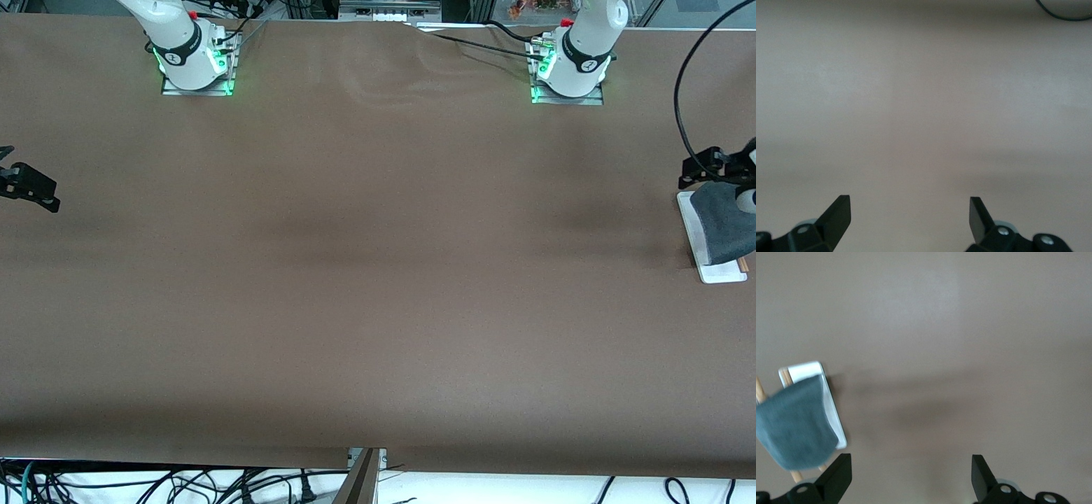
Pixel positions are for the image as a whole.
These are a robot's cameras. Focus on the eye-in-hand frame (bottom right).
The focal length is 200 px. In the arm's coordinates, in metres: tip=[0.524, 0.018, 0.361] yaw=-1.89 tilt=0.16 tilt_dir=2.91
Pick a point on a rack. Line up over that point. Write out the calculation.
Rack: at (833, 409)
Going straight down, the gripper lands at: (919, 369)
Gap right in the picture ~ -0.227 m
Gap up in the picture ~ -0.100 m
Picture right, in the arm's axes = (cos(yaw), sin(yaw)) = (cos(-1.89), sin(-1.89)) = (-0.314, -0.949)
Picture up, in the arm's axes = (-sin(yaw), cos(yaw)) = (0.949, -0.314)
Move = gap right * picture right + gap up * picture up = -0.227 * (-0.314, -0.949) + (-0.100) * (0.949, -0.314) = (-0.024, 0.247) m
Target = tip + move = (0.524, 0.018) + (-0.024, 0.247) = (0.500, 0.265) m
Length of the move = sqrt((-0.024)**2 + 0.247**2) = 0.248 m
Already lined up (within 0.02 m)? 0.248 >= 0.02, so no
